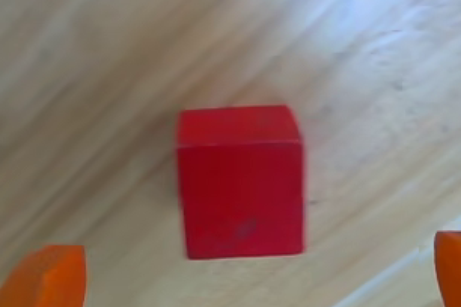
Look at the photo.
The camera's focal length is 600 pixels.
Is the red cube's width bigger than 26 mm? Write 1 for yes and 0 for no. 1
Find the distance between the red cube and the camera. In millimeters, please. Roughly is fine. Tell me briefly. Its depth is about 183 mm.
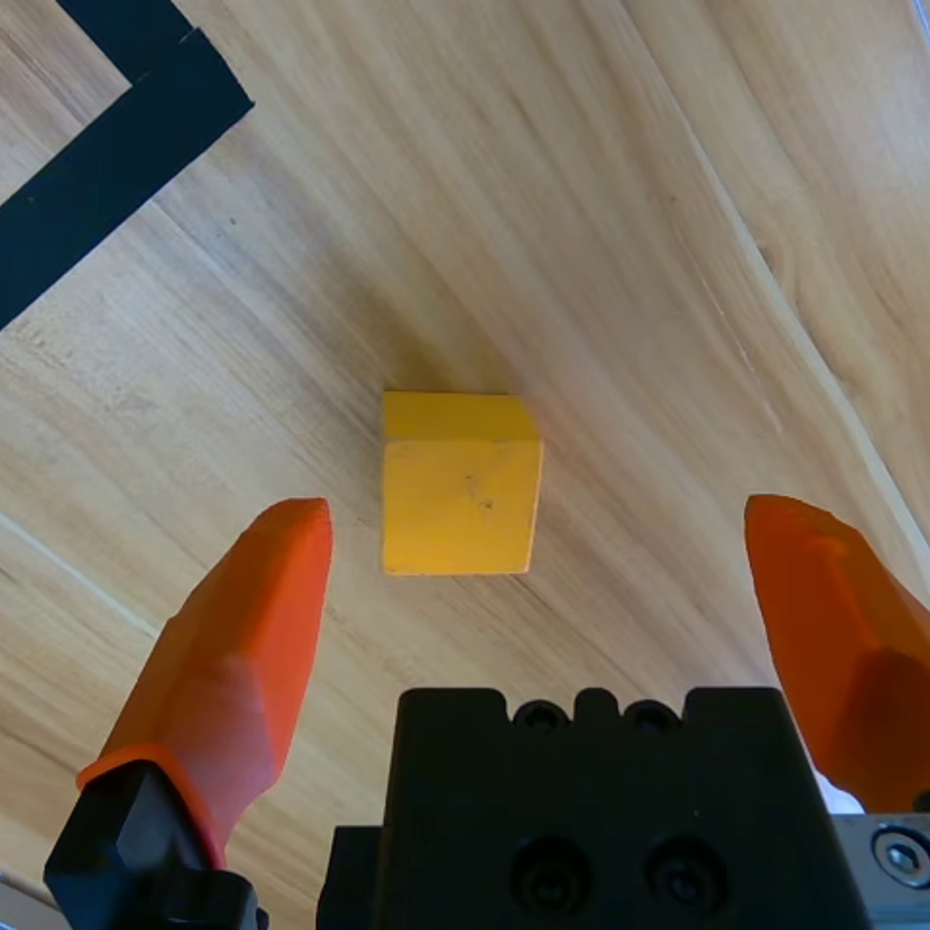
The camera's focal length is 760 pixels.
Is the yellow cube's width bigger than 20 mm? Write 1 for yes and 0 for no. 1
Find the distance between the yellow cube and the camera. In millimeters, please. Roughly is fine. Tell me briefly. Its depth is about 192 mm.
